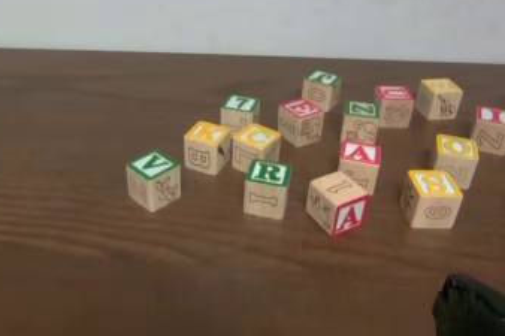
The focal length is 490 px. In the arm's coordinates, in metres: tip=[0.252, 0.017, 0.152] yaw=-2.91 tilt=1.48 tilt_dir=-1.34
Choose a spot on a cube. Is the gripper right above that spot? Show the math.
Cube: pixel (338, 199)
Where the gripper would land: below the image
Gap right in the image: about 0.096 m
Gap up in the image: about 0.193 m
Image right, in the arm's axes = (cos(yaw), sin(yaw)) = (cos(-2.91), sin(-2.91)) = (-0.973, -0.230)
Image up, in the arm's axes = (-sin(yaw), cos(yaw)) = (0.230, -0.973)
Move = gap right * image right + gap up * image up = 0.096 * (-0.973, -0.230) + 0.193 * (0.230, -0.973) = (-0.049, -0.210) m
Target = tip + move = (0.252, 0.017) + (-0.049, -0.210) = (0.203, -0.193) m
Distance to move = sqrt((-0.049)^2 + (-0.210)^2) = 0.216 m
Lined up (within 0.02 m)? 0.216 >= 0.02, so no
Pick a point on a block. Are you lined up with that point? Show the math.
Block: pixel (156, 168)
Where the gripper would land: below the image
Gap right in the image: about -0.031 m
Gap up in the image: about 0.231 m
Image right, in the arm's axes = (cos(yaw), sin(yaw)) = (cos(-2.91), sin(-2.91)) = (-0.973, -0.230)
Image up, in the arm's axes = (-sin(yaw), cos(yaw)) = (0.230, -0.973)
Move = gap right * image right + gap up * image up = -0.031 * (-0.973, -0.230) + 0.231 * (0.230, -0.973) = (0.083, -0.218) m
Target = tip + move = (0.252, 0.017) + (0.083, -0.218) = (0.335, -0.201) m
Distance to move = sqrt(0.083^2 + (-0.218)^2) = 0.233 m
Lined up (within 0.02 m)? 0.233 >= 0.02, so no
